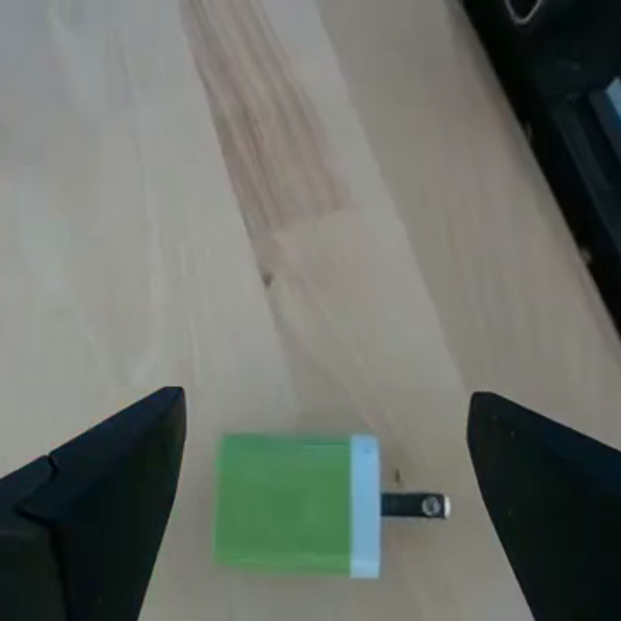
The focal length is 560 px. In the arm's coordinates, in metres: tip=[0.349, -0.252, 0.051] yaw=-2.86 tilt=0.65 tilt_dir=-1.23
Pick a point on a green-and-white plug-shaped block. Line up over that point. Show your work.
Green-and-white plug-shaped block: at (295, 502)
Where the gripper would land: (318, 433)
Error right in the picture: about -0.006 m
Error up in the picture: about -0.017 m
Picture right, in the arm's axes = (cos(yaw), sin(yaw)) = (cos(-2.86), sin(-2.86)) = (-0.961, -0.278)
Picture up, in the arm's axes = (-sin(yaw), cos(yaw)) = (0.278, -0.961)
Move = error right * picture right + error up * picture up = -0.006 * (-0.961, -0.278) + (-0.017) * (0.278, -0.961) = (0.001, 0.018) m
Target = tip + move = (0.349, -0.252) + (0.001, 0.018) = (0.350, -0.234) m
Length of the move = sqrt(0.001^2 + 0.018^2) = 0.018 m
Lined up to begin with (within 0.02 m)? 0.018 < 0.02, so yes
